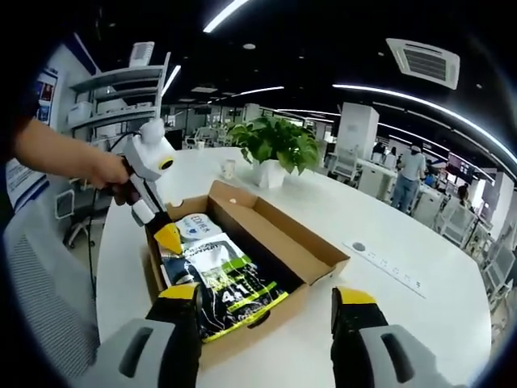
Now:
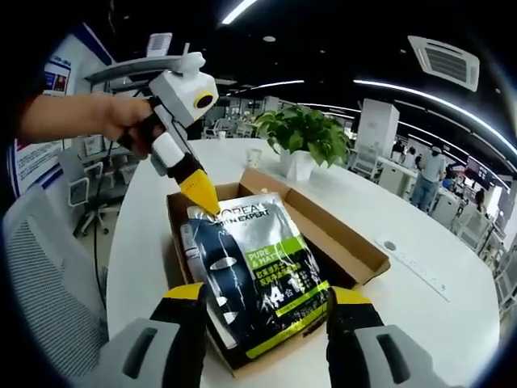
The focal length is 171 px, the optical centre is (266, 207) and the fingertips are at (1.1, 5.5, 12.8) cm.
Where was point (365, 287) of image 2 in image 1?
[315, 286]
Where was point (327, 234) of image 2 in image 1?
[291, 238]
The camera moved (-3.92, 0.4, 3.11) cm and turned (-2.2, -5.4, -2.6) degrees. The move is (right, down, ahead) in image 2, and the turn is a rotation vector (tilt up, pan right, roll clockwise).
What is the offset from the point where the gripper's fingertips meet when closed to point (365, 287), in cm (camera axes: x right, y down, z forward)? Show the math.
Match in image 1: (315, 286)
Lens distortion: too large to triangulate
Depth by eye ≈ 24.7 cm
Right of the camera ≈ 17.9 cm
Down from the camera ≈ 14.4 cm
Offset = (right, down, depth) − fingertips = (17.9, 14.4, 24.7) − (1.1, 5.5, 12.8) = (16.8, 8.9, 11.9) cm
Between the fingers? no
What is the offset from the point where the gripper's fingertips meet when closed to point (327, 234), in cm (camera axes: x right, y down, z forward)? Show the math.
Match in image 1: (291, 238)
Lens distortion: too large to triangulate
Depth by eye ≈ 34.5 cm
Right of the camera ≈ 13.0 cm
Down from the camera ≈ 5.8 cm
Offset = (right, down, depth) − fingertips = (13.0, 5.8, 34.5) − (1.1, 5.5, 12.8) = (11.9, 0.3, 21.7) cm
Between the fingers? no
